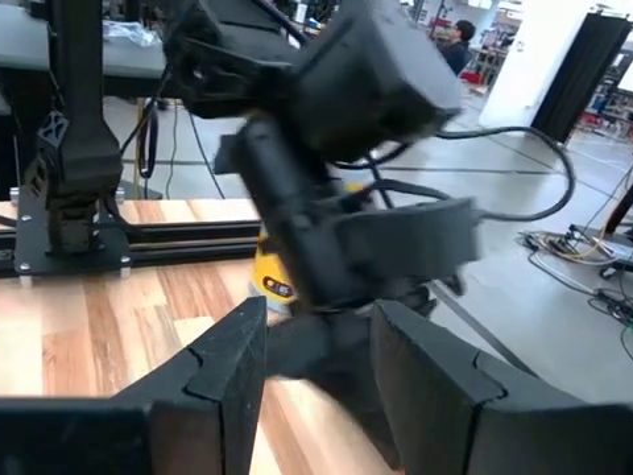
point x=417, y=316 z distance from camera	9.5 cm
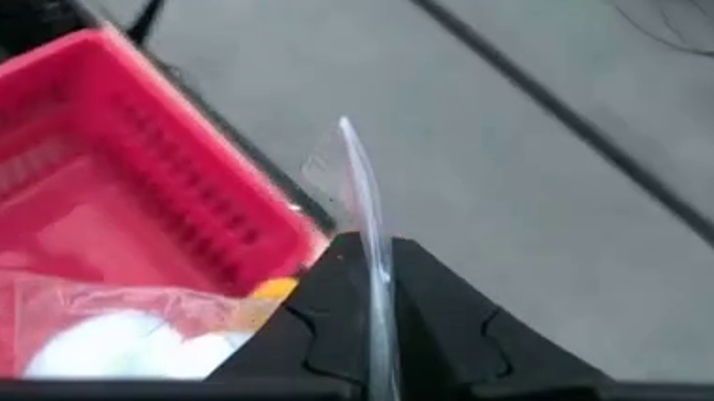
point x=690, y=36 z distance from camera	224.9 cm
